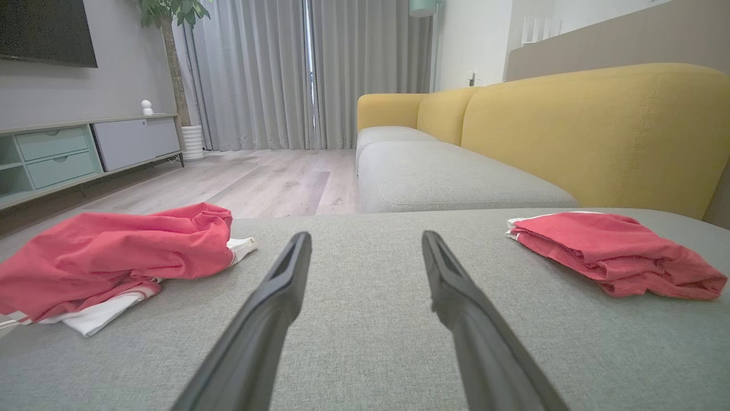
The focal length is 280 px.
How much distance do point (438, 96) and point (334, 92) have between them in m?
1.773

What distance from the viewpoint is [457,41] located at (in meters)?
2.558

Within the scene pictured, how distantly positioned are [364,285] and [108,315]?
0.249m

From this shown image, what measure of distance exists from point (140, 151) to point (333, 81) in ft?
7.430

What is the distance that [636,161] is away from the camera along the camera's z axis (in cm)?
64.6

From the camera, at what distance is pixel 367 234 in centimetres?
41.2

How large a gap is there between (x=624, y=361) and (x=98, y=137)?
255.8 centimetres

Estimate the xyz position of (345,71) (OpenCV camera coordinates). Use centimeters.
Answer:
(-24.7, -182.4, 344.8)

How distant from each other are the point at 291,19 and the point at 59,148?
8.983 ft

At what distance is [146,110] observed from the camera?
2.471m

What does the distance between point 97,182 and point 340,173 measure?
1991 millimetres

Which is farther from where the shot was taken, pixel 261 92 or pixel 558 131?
pixel 261 92

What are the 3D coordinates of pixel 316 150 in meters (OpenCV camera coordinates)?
(-0.624, -0.856, 3.558)

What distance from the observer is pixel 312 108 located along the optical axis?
3.595 m

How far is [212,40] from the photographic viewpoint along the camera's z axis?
10.666 feet

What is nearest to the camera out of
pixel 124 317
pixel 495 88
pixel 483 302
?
pixel 483 302

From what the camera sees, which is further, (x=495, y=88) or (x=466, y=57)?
(x=466, y=57)

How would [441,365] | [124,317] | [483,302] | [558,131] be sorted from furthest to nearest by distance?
[558,131]
[124,317]
[441,365]
[483,302]

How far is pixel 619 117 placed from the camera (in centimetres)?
66.6

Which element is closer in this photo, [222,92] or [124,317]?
[124,317]

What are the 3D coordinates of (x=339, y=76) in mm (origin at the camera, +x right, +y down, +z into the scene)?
(-326, -1774, 3464)

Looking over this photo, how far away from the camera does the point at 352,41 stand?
3332 millimetres

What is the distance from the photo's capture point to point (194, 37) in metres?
3.221
